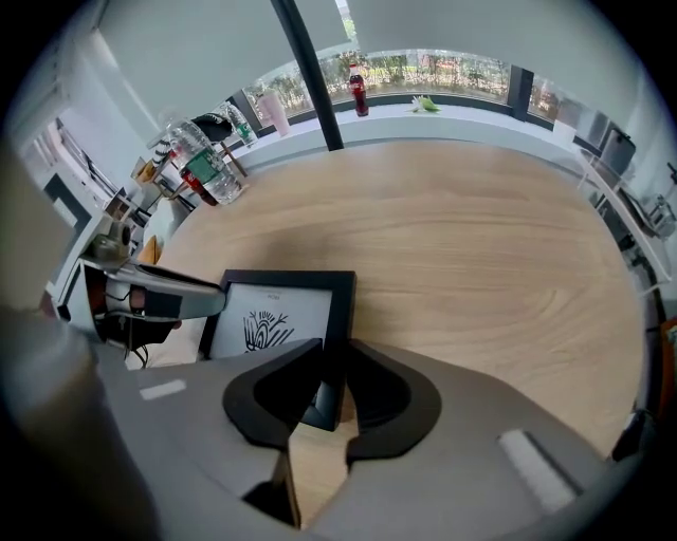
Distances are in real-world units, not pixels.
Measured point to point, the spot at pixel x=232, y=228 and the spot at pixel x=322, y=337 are 23 centimeters apart.
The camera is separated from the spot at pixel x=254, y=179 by 32 centimeters.
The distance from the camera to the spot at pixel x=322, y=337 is 11 centimeters.
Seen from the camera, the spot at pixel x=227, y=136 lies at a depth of 67 centimeters.
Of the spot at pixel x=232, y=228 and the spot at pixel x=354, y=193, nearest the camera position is the spot at pixel x=354, y=193.
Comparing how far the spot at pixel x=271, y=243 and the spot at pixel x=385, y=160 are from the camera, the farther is the spot at pixel x=385, y=160.
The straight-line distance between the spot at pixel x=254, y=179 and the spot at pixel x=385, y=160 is 29 centimeters.
